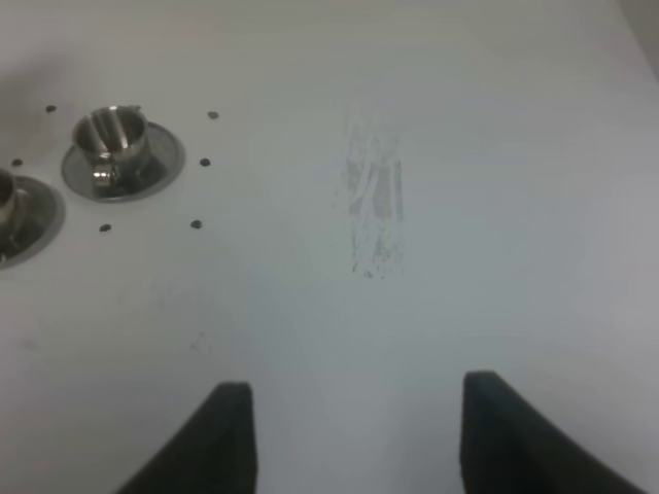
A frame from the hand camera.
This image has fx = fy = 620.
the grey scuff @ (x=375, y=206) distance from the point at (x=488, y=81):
18 centimeters
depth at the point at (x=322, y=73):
56 centimeters
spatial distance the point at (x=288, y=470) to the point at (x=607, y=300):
22 centimeters
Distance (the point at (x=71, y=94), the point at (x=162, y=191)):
16 centimeters
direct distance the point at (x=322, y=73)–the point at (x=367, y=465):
36 centimeters
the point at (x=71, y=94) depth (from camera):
56 centimeters
